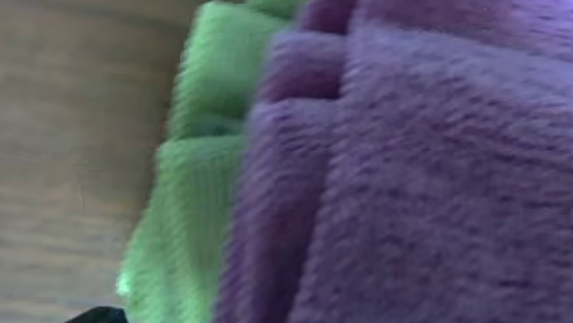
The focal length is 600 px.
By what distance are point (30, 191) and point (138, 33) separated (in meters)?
0.057

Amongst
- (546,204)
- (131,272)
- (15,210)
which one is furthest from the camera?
(15,210)

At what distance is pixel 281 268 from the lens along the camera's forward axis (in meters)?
0.114

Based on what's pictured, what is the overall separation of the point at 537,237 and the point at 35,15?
0.539 feet

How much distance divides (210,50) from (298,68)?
0.096 ft

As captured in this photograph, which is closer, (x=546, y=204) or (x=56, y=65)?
(x=546, y=204)

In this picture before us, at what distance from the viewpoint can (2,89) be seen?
196mm

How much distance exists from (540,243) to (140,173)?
0.408 feet

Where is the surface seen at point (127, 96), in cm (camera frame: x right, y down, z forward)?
(-4.8, -2.1, 19.8)

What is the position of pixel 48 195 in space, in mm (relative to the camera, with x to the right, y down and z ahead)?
(-69, 10, 193)

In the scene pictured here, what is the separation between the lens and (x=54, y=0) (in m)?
0.201

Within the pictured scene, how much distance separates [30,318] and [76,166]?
4.5 cm

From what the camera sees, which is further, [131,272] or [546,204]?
[131,272]

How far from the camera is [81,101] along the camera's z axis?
19.7cm

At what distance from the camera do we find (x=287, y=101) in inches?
4.84

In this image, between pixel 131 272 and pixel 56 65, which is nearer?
pixel 131 272

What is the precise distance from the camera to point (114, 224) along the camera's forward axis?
19.3 centimetres

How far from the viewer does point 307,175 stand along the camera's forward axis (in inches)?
4.59

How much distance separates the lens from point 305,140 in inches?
4.66

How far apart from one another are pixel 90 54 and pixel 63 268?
0.066 metres

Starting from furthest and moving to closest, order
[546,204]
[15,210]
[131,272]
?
1. [15,210]
2. [131,272]
3. [546,204]

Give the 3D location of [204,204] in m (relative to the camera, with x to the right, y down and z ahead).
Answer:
(-0.018, 0.010, 0.144)

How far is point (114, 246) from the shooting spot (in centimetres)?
19.2
